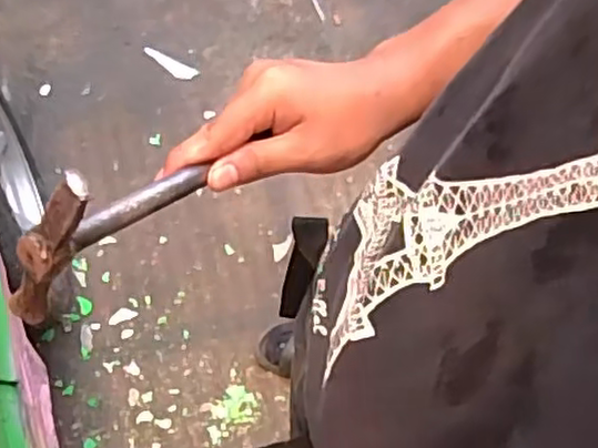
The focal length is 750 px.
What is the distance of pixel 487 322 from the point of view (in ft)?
0.982

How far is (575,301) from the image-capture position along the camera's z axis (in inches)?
9.86

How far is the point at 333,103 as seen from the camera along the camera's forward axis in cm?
42.7

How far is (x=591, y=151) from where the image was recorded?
0.839ft

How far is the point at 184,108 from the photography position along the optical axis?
1.591m

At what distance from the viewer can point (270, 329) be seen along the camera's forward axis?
1387 mm

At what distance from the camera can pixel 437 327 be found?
1.068 ft

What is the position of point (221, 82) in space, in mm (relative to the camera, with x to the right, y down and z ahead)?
(-175, -296, 1619)

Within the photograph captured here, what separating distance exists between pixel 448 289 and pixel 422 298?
16 mm

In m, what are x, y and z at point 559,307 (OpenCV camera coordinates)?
(0.082, 0.028, 0.258)

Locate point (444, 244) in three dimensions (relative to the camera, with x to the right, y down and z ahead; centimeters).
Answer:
(5.8, 1.0, 32.6)

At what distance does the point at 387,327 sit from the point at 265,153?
12.8 centimetres

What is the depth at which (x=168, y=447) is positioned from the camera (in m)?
1.296

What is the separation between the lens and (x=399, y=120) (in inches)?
17.60

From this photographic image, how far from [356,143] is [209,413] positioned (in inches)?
39.11
